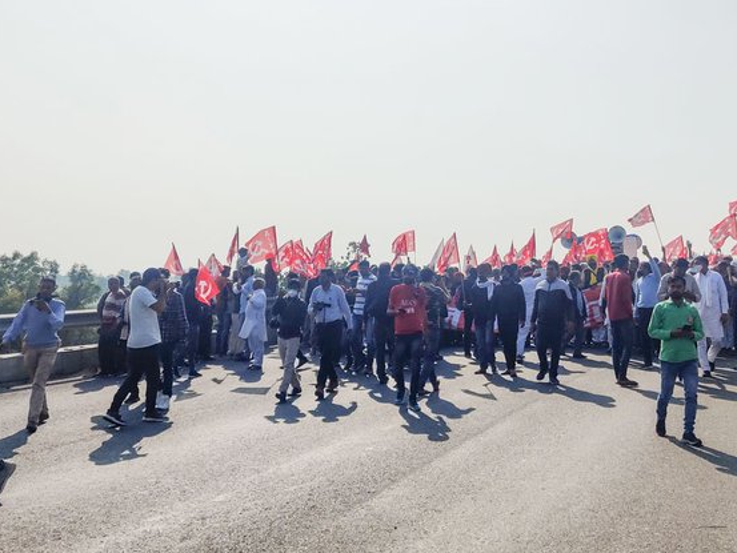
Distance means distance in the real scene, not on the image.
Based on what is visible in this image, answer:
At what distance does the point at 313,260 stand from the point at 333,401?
43.6 ft

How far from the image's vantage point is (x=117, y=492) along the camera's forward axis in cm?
631

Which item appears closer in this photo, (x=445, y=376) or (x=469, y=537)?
(x=469, y=537)

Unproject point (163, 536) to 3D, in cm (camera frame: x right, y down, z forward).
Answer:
(-136, 173, 518)

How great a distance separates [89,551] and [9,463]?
1.67 metres

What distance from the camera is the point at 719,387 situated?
11772 mm

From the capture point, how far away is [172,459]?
24.7 ft

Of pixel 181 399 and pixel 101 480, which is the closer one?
pixel 101 480

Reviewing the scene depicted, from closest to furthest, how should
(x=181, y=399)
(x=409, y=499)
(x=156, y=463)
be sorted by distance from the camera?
(x=409, y=499) < (x=156, y=463) < (x=181, y=399)

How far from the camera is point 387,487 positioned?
247 inches

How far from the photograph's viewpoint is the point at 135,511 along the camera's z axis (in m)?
5.76

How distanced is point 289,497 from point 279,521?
23.5 inches

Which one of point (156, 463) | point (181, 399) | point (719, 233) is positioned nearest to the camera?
point (156, 463)

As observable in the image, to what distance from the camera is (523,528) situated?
5202 millimetres

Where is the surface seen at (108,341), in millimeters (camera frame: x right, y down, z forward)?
(-4587, 1156, 13790)

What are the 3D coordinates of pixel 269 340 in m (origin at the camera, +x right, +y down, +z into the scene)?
(-2.55, 1.67, 20.09)

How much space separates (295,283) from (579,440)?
4967 mm

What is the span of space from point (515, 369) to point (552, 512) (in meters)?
8.23

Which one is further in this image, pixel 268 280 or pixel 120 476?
pixel 268 280

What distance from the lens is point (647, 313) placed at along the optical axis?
13526 millimetres

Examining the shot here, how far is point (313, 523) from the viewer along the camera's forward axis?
5.37m

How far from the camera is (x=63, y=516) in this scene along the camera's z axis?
5.69 m

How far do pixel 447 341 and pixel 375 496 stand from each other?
14.2 metres
